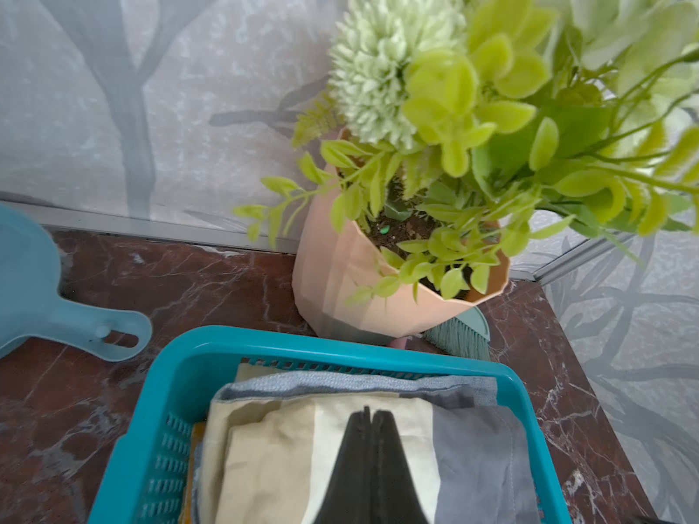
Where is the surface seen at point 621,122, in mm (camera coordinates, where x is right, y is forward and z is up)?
(115, 115, 55)

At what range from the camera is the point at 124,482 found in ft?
0.519

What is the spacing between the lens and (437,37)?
0.110 m

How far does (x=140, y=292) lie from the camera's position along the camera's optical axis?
0.298 metres

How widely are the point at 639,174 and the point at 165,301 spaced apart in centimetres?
36.2

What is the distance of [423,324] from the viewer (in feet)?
0.850

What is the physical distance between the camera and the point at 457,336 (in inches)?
17.67

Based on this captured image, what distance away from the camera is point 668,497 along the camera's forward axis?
500mm

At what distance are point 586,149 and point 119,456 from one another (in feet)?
0.885

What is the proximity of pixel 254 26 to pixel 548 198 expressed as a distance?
0.771 feet

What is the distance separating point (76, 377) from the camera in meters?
0.250

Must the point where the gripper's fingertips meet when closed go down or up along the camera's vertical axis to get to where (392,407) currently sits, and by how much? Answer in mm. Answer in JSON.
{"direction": "down", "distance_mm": 59}

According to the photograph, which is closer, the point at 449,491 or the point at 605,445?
the point at 449,491

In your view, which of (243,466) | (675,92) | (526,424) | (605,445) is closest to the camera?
(675,92)

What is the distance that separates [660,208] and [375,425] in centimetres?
12.9

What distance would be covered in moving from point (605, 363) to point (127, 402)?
0.824 meters

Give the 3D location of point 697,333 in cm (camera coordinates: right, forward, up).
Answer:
(63.1, 48.4, -12.1)

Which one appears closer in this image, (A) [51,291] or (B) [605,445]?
(A) [51,291]

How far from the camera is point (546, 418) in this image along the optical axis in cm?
46.2

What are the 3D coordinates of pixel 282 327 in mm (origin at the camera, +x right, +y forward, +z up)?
(-74, 341, -70)

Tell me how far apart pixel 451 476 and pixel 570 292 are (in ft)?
2.098

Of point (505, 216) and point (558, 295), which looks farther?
point (558, 295)

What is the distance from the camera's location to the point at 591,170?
0.122 m

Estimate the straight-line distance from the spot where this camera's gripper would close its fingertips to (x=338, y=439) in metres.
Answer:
0.123

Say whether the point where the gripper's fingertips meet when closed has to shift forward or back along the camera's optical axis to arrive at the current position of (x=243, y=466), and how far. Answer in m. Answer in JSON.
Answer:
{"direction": "forward", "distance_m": 0.085}

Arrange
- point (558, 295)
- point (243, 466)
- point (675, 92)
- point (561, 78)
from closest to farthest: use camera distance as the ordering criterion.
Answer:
point (675, 92) < point (561, 78) < point (243, 466) < point (558, 295)

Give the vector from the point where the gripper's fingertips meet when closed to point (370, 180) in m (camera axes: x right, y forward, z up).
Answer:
(0.005, 0.064, 0.092)
